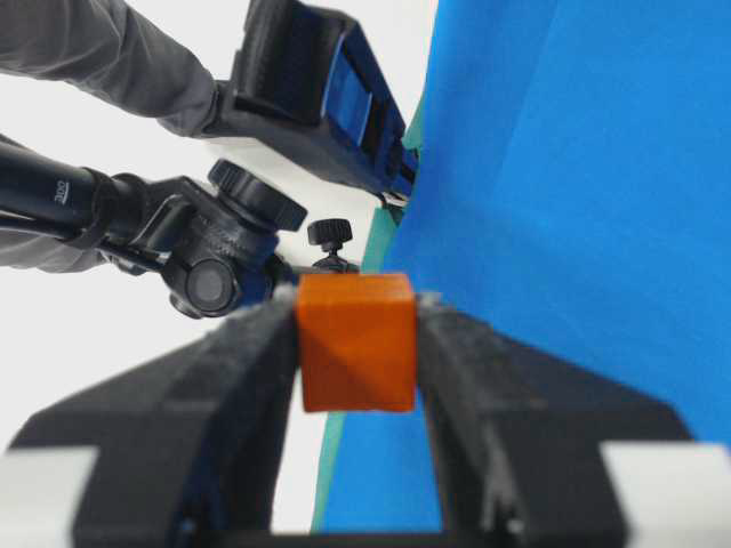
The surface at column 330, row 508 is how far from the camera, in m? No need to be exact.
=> 0.44
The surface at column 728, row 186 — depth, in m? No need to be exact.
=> 0.39
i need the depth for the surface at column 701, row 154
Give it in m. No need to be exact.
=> 0.39
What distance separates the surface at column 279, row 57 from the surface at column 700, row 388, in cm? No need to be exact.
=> 31
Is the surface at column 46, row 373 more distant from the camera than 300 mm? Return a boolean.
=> true
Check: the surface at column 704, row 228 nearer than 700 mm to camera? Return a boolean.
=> true
